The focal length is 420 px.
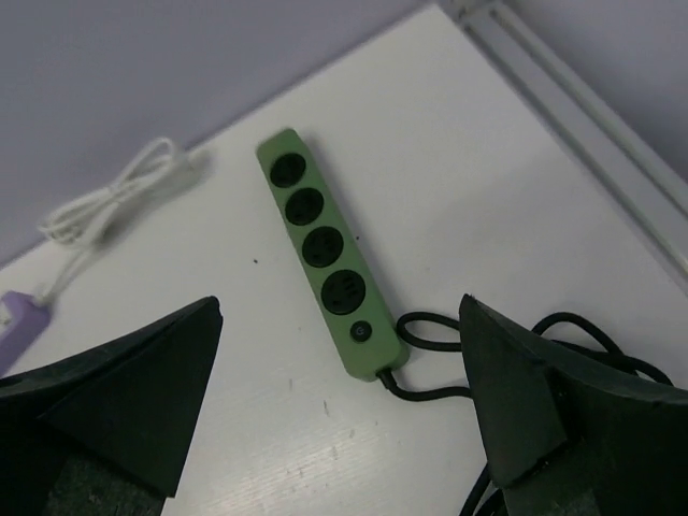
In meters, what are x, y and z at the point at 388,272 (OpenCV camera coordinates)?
(0.030, 0.014, 0.356)

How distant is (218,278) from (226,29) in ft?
0.77

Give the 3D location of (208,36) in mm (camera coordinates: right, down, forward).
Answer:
(-135, -205, 391)

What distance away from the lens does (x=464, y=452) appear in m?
0.29

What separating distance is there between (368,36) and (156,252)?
0.33 meters

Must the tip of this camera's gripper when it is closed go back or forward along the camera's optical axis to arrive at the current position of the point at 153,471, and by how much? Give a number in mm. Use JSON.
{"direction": "back", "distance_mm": 48}

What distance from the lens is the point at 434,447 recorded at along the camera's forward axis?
298 mm

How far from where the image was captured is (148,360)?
99mm

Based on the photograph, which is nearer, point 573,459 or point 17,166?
point 573,459

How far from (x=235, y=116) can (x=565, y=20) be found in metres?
0.35

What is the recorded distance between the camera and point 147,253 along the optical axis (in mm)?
451

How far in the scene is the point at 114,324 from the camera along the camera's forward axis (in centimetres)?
43.0

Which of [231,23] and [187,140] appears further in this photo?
[187,140]

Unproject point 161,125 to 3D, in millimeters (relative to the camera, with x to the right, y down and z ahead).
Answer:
(-205, -141, 452)

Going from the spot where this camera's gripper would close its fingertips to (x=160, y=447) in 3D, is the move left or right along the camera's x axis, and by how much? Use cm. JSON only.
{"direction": "left", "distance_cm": 4.3}

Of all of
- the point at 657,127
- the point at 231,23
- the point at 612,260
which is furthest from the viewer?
the point at 231,23

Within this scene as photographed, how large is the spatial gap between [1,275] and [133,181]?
9.46 inches

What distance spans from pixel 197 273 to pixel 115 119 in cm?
17.8

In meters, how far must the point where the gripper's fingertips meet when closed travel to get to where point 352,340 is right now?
0.17

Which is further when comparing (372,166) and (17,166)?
(17,166)

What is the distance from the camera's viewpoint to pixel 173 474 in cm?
11.2

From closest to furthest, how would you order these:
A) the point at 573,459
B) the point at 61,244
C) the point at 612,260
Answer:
the point at 573,459 → the point at 612,260 → the point at 61,244

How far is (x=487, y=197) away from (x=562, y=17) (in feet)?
0.63

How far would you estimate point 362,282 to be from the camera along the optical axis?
328mm

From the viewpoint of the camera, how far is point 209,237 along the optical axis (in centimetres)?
43.1

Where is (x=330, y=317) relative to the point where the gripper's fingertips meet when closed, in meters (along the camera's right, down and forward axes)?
(-0.012, 0.029, 0.179)

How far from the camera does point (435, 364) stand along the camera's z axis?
0.32 meters
